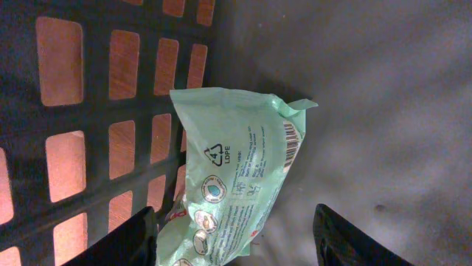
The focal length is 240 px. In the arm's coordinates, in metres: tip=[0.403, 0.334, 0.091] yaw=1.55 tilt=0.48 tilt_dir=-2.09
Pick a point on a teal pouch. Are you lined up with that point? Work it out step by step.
Teal pouch: at (245, 128)
Going straight down, the gripper lands at: (253, 194)
Gap right in the picture ~ -0.005 m
Gap up in the picture ~ 0.032 m
Picture right, in the arm's axes = (cos(yaw), sin(yaw)) = (cos(1.55), sin(1.55)) = (0.021, 1.000)
Picture up, in the arm's axes = (-sin(yaw), cos(yaw)) = (-1.000, 0.021)
Move = gap right * picture right + gap up * picture up = -0.005 * (0.021, 1.000) + 0.032 * (-1.000, 0.021) = (-0.032, -0.004) m
New position = tip + move = (0.403, 0.334) + (-0.032, -0.004) = (0.371, 0.330) m
Distance to move = sqrt((-0.032)**2 + (-0.004)**2) = 0.032 m
Lined up (within 0.02 m)? 0.032 >= 0.02, so no
